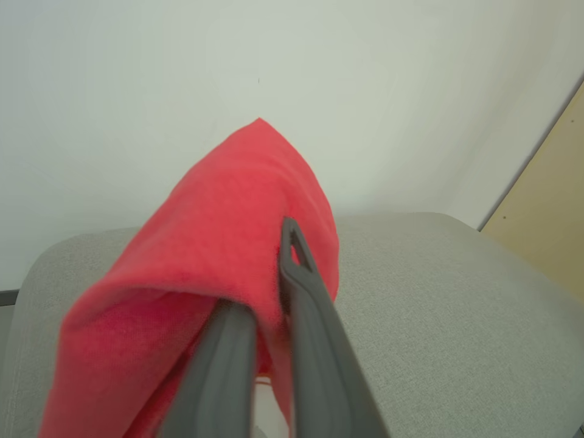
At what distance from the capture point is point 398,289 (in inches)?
21.41

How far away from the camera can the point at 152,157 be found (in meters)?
0.619

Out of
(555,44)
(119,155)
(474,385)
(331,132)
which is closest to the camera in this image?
(474,385)

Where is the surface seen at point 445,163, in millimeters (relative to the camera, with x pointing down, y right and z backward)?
(-169, 473, -1000)

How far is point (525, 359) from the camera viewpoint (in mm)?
492

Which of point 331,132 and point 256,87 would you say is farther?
point 331,132

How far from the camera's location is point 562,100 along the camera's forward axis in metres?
1.037

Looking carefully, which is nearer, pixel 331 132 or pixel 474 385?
pixel 474 385

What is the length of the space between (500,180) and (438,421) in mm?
1072

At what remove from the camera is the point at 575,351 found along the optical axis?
0.547 meters

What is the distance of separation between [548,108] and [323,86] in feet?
2.711

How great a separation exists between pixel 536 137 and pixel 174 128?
3.819ft

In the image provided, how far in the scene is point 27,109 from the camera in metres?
0.481

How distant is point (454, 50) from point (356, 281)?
62.9 cm

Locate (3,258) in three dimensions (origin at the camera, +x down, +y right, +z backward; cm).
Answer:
(8.3, -62.8, -57.8)

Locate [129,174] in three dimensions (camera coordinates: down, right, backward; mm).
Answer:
(-95, -343, -615)

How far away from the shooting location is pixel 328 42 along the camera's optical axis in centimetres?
64.8

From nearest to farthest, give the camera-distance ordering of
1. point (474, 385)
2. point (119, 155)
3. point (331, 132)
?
point (474, 385), point (119, 155), point (331, 132)

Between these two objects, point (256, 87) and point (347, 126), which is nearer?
point (256, 87)

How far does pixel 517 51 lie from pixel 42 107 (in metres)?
1.117

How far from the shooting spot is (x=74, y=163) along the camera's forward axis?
21.92 inches

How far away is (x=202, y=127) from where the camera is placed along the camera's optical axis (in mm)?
632

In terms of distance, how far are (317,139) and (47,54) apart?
1.815 ft
